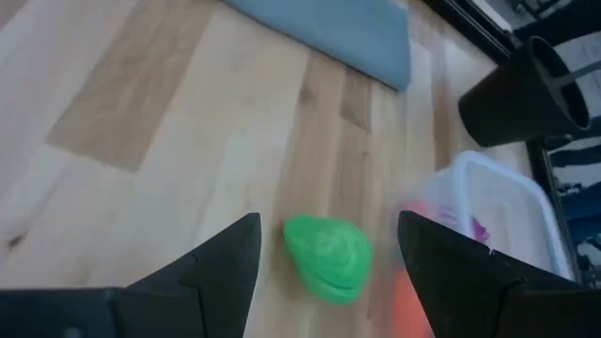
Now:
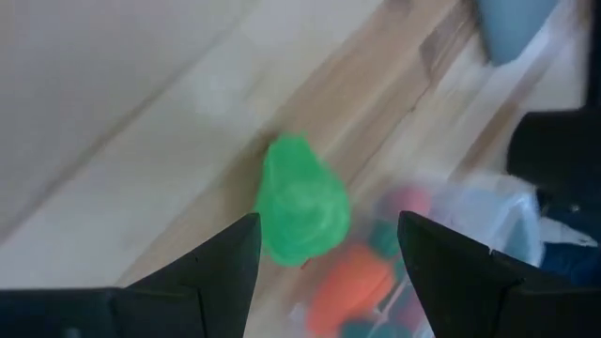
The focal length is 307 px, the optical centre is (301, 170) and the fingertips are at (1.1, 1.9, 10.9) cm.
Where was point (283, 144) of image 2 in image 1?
[290, 226]
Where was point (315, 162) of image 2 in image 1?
[322, 220]
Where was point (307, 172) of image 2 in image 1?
[321, 226]
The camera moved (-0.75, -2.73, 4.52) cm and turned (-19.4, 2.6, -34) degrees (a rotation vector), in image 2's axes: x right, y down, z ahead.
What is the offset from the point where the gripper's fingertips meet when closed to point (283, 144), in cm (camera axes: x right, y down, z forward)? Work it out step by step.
Match in image 1: (290, 226)
Lens distortion: small
Without the rotation = (290, 226) rotated by (19.4, -2.6, 34) degrees = (277, 107)
Disparity in y = 107 - 144 = -37 px
Pixels from centre = 107 - 170 = -63 px
Depth = (focal length * move down - pixels from centre * move ahead) / disparity = (307 * (-2.73) - (-63) * 4.52) / (-37) = (-838.11 - (-284.76)) / (-37) = -553.35 / (-37) = 15.0 cm
Right of the camera = (x - centre x) * depth / focal length = (283 - 301) * 15.0 / 307 = -0.9 cm
Down from the camera = (y - centre y) * depth / focal length = (144 - 170) * 15.0 / 307 = -1.3 cm
Offset = (right, down, depth) - fingertips = (-0.9, -1.3, 15.0) - (1.1, 1.9, 10.9) = (-2.0, -3.2, 4.1) cm
Between the fingers? no
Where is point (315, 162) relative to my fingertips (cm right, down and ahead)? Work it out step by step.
Match in image 1: (322, 220)
Lens distortion: small
Without the rotation = (322, 220) rotated by (19.4, -2.6, 34) degrees = (307, 120)
Disparity in y = 120 - 162 = -42 px
Pixels from centre = 120 - 170 = -50 px
Depth = (focal length * move down - pixels from centre * move ahead) / disparity = (307 * (-2.73) - (-50) * 4.52) / (-42) = (-838.11 - (-226)) / (-42) = -612.11 / (-42) = 14.6 cm
Right of the camera = (x - centre x) * depth / focal length = (315 - 301) * 14.6 / 307 = 0.7 cm
Down from the camera = (y - centre y) * depth / focal length = (162 - 170) * 14.6 / 307 = -0.4 cm
Offset = (right, down, depth) - fingertips = (0.7, -0.4, 14.6) - (1.1, 1.9, 10.9) = (-0.4, -2.3, 3.7) cm
Between the fingers? no
